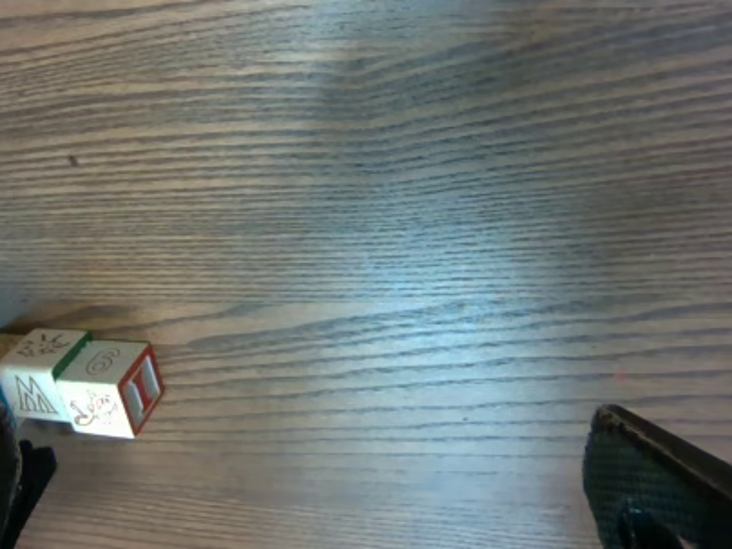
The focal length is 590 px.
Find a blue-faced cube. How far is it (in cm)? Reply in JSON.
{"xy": [38, 357], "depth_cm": 25.5}
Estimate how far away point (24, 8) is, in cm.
20.7
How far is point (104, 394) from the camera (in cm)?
24.2
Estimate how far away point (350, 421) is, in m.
0.25
